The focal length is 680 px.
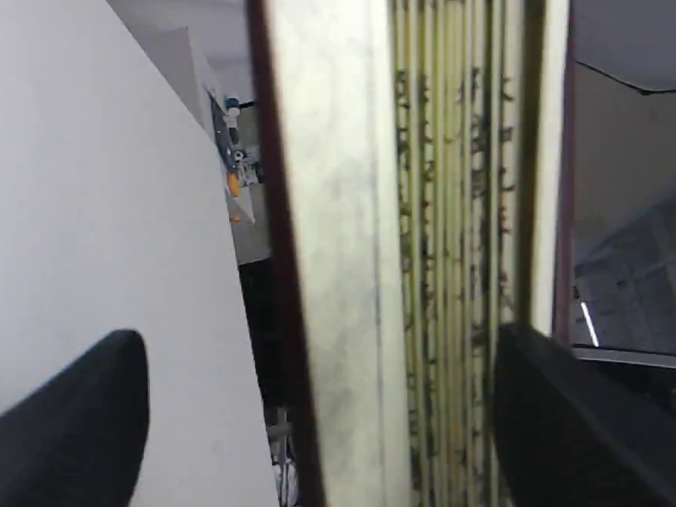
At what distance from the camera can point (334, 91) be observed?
0.335 feet

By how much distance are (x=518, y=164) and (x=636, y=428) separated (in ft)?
0.19

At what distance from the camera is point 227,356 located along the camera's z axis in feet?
2.02

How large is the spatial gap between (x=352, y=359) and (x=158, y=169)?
1.432 ft

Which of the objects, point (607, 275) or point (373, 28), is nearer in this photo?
point (373, 28)

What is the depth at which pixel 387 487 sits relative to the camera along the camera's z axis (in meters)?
0.13

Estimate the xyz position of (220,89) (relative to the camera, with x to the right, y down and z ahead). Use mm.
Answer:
(-337, -469, 1928)

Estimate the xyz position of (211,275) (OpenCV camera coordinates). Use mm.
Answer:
(-115, 20, 621)

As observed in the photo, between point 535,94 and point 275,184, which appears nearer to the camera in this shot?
point 275,184

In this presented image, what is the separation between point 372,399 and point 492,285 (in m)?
0.03

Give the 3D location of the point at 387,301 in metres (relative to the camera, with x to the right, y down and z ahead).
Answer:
(0.009, 0.009, 0.123)

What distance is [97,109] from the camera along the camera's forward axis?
0.41 meters

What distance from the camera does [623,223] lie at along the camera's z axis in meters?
4.73

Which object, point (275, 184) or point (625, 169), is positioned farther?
point (625, 169)

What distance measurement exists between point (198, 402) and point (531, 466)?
0.42m

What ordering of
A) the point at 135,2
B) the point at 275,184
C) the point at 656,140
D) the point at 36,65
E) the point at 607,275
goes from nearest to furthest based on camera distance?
the point at 275,184
the point at 36,65
the point at 135,2
the point at 656,140
the point at 607,275

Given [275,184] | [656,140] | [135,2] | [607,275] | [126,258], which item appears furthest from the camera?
[607,275]

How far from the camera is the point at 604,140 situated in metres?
4.53

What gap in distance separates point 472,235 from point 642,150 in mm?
4627

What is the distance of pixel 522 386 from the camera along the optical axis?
0.11 metres

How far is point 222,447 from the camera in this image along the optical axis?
53.6 cm

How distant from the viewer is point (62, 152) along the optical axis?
1.136ft
